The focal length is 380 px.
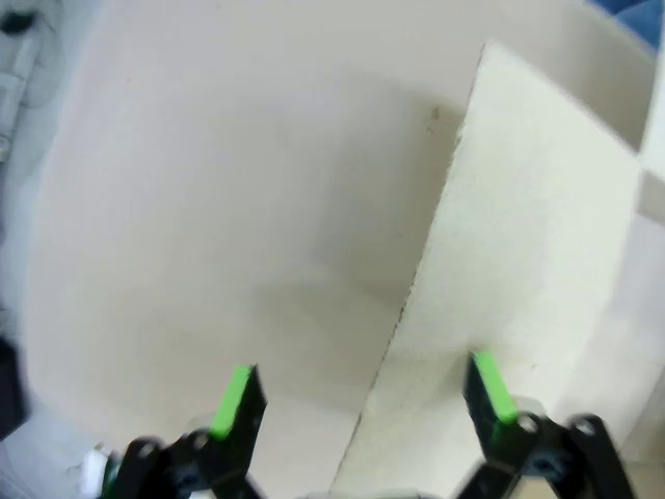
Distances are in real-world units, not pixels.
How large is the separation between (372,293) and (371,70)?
0.165 m

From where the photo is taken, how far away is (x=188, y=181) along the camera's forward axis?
27.4 cm

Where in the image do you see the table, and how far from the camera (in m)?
(208, 208), 0.277 m

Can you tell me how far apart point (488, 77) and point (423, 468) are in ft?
0.577

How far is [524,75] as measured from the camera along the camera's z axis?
123 mm

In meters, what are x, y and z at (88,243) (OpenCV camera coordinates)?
(-0.219, -0.010, 0.291)

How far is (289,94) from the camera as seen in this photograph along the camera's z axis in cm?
25.8

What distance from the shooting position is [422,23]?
0.791ft

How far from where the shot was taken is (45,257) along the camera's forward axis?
0.298 metres

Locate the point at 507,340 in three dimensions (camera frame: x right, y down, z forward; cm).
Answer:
(7.5, 3.6, 14.7)

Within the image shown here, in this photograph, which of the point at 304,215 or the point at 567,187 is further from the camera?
the point at 304,215

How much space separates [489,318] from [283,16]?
0.836 ft

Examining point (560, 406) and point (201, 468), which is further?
point (560, 406)

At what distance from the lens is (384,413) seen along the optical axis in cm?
14.9

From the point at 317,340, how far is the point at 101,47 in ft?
1.064

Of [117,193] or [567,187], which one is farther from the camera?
[117,193]

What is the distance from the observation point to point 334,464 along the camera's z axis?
0.308 meters

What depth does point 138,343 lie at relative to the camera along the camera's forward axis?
0.992 feet
